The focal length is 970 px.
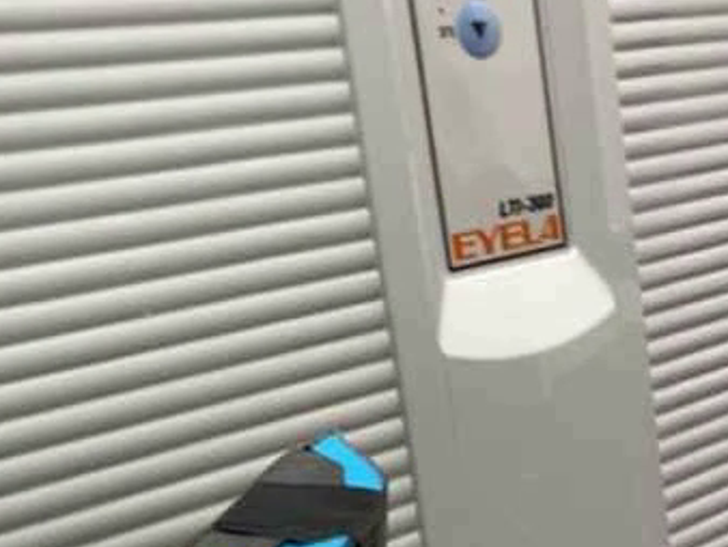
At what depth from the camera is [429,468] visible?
0.770ft

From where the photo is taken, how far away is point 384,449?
0.230 m

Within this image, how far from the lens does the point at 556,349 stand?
256 mm

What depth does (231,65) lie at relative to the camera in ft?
0.696

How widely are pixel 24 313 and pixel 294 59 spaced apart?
8.1cm

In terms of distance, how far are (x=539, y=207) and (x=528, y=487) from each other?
73 mm

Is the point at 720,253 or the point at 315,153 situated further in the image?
the point at 720,253

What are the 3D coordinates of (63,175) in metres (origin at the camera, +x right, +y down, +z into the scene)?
(-0.060, -0.019, 0.194)

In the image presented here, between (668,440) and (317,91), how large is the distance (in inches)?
5.70

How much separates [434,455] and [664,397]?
0.082 m

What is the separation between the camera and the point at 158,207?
20.3cm

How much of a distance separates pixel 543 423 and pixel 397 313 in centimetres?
5.4

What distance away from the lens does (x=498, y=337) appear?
247 mm

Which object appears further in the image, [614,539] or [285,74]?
[614,539]

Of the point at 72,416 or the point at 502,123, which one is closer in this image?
the point at 72,416

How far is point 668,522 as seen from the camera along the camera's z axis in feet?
0.920

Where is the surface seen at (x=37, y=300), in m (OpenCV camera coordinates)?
(-0.065, 0.005, 0.190)

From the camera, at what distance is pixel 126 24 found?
0.659ft

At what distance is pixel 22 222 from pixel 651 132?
0.569 feet

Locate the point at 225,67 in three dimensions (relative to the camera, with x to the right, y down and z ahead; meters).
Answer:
(-0.030, -0.044, 0.211)

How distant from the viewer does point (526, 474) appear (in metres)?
0.250
